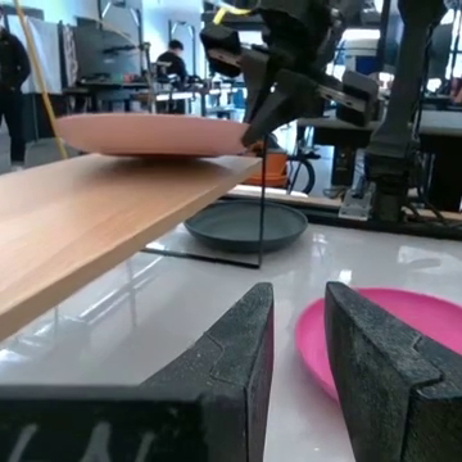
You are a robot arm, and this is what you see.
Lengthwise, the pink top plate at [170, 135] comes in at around 169 mm.
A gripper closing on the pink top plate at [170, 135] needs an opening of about 38 mm.
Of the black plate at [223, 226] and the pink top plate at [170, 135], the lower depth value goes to the pink top plate.
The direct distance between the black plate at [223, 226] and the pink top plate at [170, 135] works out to 300 mm.
